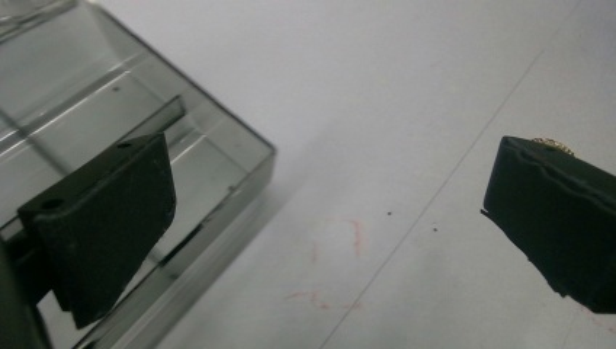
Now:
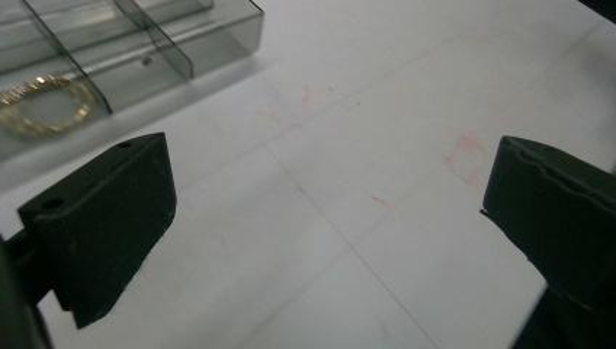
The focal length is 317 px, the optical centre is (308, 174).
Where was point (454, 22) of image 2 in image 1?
[530, 27]
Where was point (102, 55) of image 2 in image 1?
hidden
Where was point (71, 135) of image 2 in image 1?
out of view
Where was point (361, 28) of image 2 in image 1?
[408, 77]
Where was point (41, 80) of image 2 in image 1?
out of view
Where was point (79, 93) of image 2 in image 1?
out of view
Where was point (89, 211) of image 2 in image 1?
on the gripper
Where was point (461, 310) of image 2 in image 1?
out of view
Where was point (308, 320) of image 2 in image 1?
out of view
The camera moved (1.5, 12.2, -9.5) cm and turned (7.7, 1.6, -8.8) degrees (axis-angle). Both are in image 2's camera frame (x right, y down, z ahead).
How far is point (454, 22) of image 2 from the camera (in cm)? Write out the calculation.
Match in image 1: (530, 27)
Lens distortion: small
Without the rotation = (530, 27) rotated by (-7.7, -1.6, 8.8) degrees = (523, 110)
Parallax in y = 110 − 22 = 88 px
Pixels from centre = 110 − 174 = -64 px
Depth = (focal length × move down − pixels from centre × move ahead) ÷ parallax = (317 × 12.2 − (-64) × (-9.5)) ÷ 88 = (3867.4 − 608) ÷ 88 = 3259.4 ÷ 88 = 37.0 cm
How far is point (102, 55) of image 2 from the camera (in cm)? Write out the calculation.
Match in image 1: hidden, so can't triangulate
Depth by eye ≈ 22.7 cm
